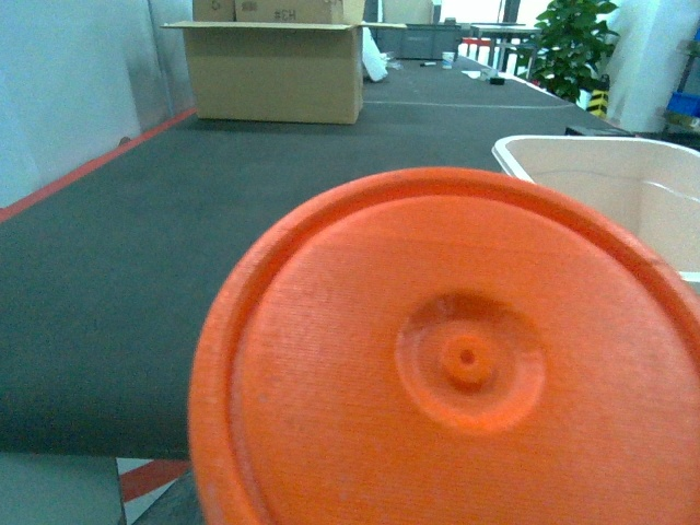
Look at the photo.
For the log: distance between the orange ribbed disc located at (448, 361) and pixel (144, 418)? 38.7 centimeters
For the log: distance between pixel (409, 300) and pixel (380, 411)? 2.0 centimeters
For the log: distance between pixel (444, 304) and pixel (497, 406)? 1.9 centimeters
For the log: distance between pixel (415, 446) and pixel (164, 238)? 63.7 centimeters
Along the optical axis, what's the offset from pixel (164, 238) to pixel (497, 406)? -56.1 centimeters
